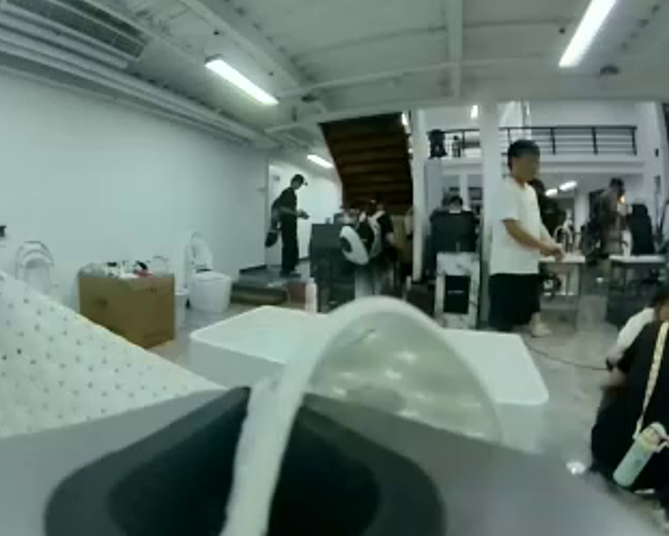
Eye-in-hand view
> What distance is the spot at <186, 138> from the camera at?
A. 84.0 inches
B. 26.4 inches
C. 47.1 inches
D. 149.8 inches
D
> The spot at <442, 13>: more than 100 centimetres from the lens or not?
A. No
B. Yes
B
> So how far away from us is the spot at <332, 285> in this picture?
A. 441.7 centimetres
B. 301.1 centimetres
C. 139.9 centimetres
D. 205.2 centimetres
A
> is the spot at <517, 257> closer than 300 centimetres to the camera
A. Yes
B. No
A
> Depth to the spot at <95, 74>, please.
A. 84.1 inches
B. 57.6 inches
A
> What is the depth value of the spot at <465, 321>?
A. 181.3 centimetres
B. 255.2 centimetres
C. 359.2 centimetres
C
